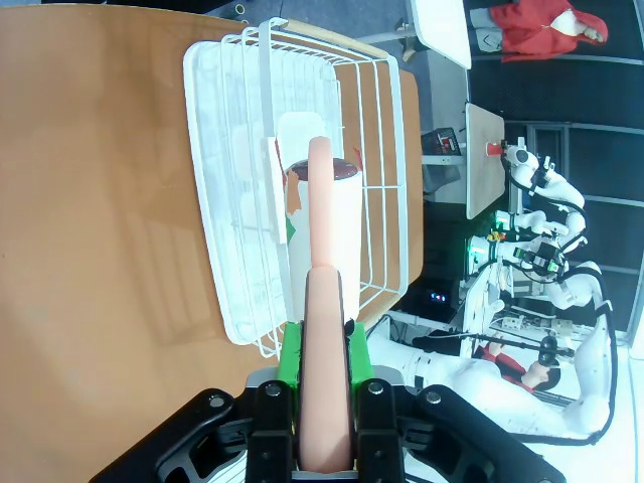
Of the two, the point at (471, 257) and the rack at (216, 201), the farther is the point at (471, 257).
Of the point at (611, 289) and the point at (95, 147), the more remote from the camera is the point at (611, 289).
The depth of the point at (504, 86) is 3.9 m.
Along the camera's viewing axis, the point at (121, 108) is 0.3 m out.
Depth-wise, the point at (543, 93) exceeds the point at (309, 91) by 3.0 m.
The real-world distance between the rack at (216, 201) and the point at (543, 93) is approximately 4.6 m.
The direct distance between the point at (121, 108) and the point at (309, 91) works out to 0.3 m.
